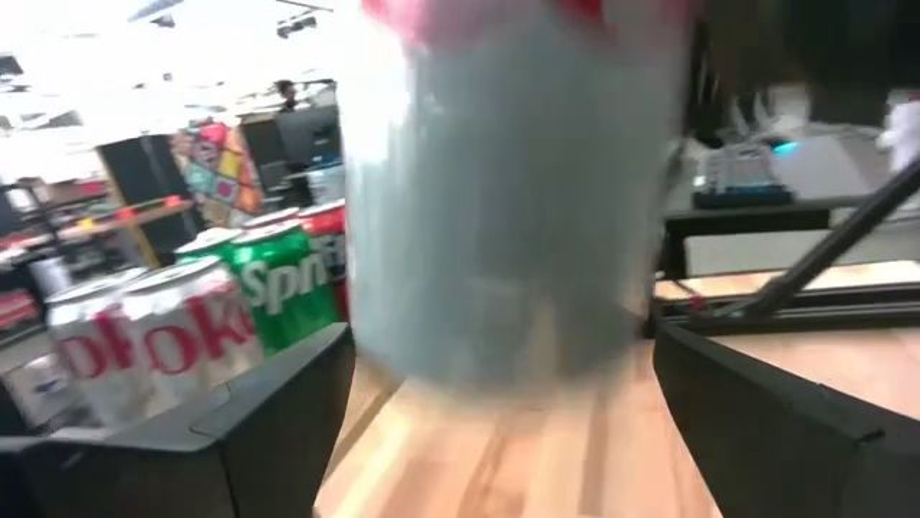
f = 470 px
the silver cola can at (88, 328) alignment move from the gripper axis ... Left: 9.7 inches / down: 3.2 inches.
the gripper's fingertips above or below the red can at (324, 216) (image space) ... Below.
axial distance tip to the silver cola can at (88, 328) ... 6.3 inches.
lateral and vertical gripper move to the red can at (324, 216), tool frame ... Left: 5.4 inches / down: 1.9 inches.
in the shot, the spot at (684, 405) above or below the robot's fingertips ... Below.
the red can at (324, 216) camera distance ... 16.5 inches.
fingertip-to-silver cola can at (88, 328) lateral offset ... Left: 9.7 inches.
